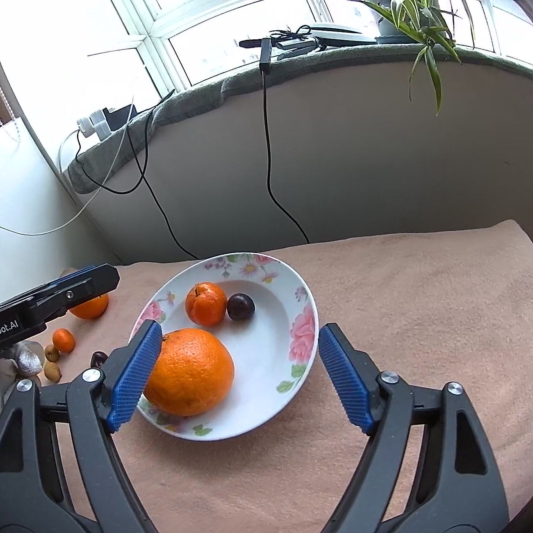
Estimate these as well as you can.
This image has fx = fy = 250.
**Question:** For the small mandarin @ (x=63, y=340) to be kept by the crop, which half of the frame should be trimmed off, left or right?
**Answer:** right

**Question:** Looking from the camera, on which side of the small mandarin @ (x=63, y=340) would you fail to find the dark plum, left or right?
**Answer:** left

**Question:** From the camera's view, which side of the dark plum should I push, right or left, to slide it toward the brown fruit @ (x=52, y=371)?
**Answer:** right

